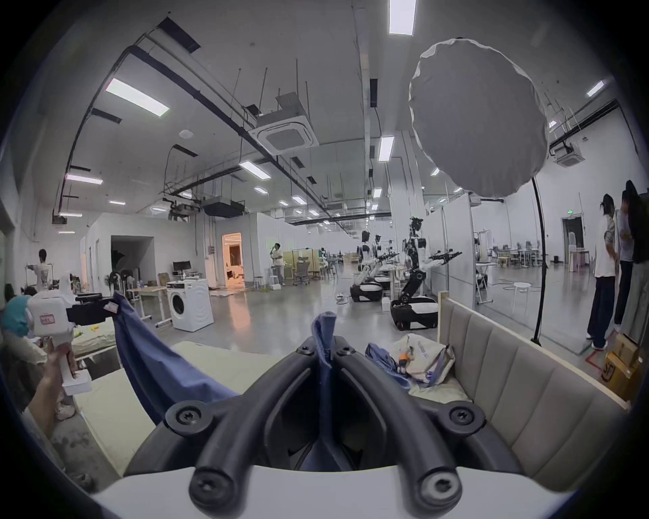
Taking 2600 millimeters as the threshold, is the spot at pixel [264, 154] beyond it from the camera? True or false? True.
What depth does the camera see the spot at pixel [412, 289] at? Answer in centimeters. 248.7 centimeters.
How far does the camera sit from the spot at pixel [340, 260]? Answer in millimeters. 7253 millimeters.
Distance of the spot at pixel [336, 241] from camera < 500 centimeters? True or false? False.
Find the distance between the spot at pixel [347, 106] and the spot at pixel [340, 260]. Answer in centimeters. 525.9 centimeters.
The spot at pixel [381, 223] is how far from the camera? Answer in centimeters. 717.7 centimeters.
